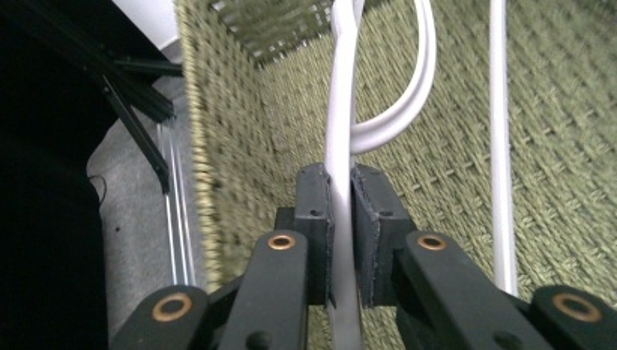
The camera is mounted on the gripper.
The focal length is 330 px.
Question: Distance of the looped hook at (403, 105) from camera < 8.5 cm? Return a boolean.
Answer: False

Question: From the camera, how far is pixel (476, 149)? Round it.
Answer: 22 cm.

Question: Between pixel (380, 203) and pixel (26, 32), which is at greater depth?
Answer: Pixel (26, 32).

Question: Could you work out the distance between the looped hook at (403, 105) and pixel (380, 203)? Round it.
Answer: 4 cm.

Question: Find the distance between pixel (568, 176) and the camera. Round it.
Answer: 19 cm.

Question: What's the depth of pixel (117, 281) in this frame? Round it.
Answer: 109 cm.

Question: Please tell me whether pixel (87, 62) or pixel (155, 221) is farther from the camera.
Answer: Pixel (155, 221).

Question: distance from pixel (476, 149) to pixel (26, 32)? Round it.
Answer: 117 cm.

